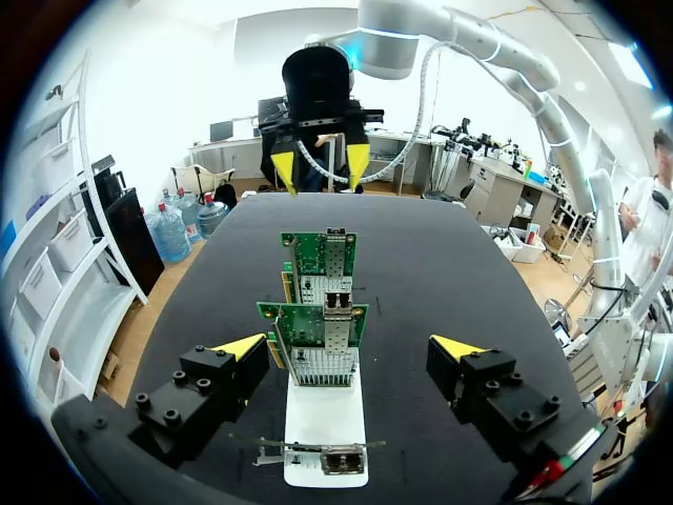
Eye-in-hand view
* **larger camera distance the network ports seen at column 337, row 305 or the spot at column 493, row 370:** network ports seen at column 337, row 305
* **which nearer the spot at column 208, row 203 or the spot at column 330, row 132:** spot at column 330, row 132
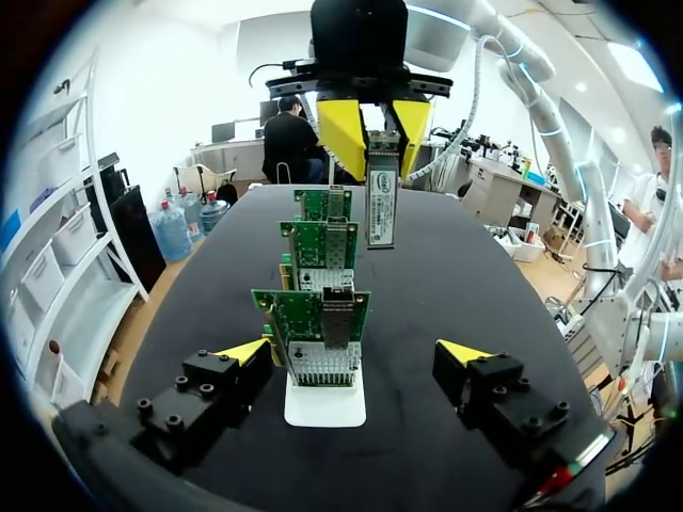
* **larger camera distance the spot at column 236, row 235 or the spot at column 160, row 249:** spot at column 160, row 249
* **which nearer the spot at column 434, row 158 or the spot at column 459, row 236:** spot at column 459, row 236
